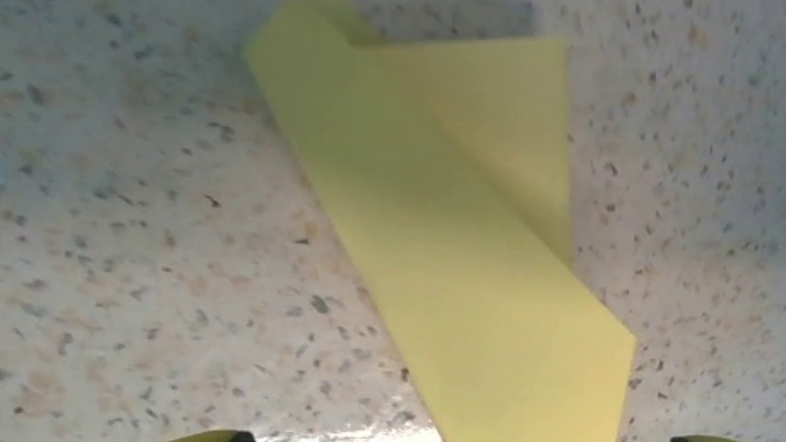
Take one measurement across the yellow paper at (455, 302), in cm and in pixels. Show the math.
Real size ≈ 4.6 cm
Endpoints: (392, 335), (551, 252)
Size in the image = √((551 − 392)² + (335 − 252)²) = 179 px
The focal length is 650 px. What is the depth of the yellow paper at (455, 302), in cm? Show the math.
Distance = focal length × real size ÷ size in the image = 650 × 4.6 ÷ 179 = 16.7 cm
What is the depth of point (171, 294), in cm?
14.3
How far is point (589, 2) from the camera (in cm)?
16.5
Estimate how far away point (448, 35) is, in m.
0.154
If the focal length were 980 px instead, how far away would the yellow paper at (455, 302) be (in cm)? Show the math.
Distance = focal length × real size ÷ size in the image = 980 × 4.6 ÷ 179 = 25.2 cm
